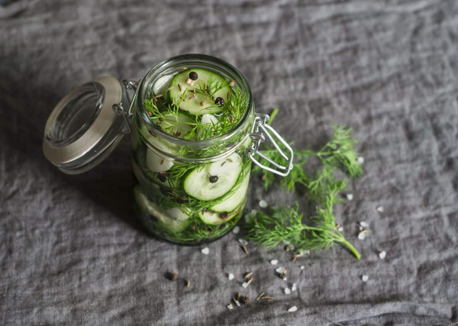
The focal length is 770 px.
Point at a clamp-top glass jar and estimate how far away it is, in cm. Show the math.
Pixel: (179, 144)
Endpoints: (56, 107), (287, 173)
Apparent size = sqrt((287 - 56)**2 + (173 - 107)**2) = 240 px
Physical size ~ 17.5 cm
Depth = focal length * physical size / apparent size = 770 * 17.5 / 240 = 56.1 cm
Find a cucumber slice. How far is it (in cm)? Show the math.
Pixel: (198, 85)
Endpoints: (168, 90), (229, 91)
Apparent size = sqrt((229 - 168)**2 + (91 - 90)**2) = 61 px
Physical size ~ 4.4 cm
Depth = focal length * physical size / apparent size = 770 * 4.4 / 61 = 55.5 cm
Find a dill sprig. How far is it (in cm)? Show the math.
Pixel: (316, 192)
Endpoints: (272, 247), (350, 130)
Apparent size = sqrt((350 - 272)**2 + (247 - 130)**2) = 141 px
Physical size ~ 12.1 cm
Depth = focal length * physical size / apparent size = 770 * 12.1 / 141 = 66.1 cm
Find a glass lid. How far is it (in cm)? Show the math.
Pixel: (85, 125)
Endpoints: (57, 166), (116, 79)
Apparent size = sqrt((116 - 57)**2 + (166 - 79)**2) = 105 px
Physical size ~ 8.0 cm
Depth = focal length * physical size / apparent size = 770 * 8.0 / 105 = 58.7 cm
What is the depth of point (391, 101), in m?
0.734
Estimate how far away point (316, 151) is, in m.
0.701
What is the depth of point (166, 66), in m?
0.565
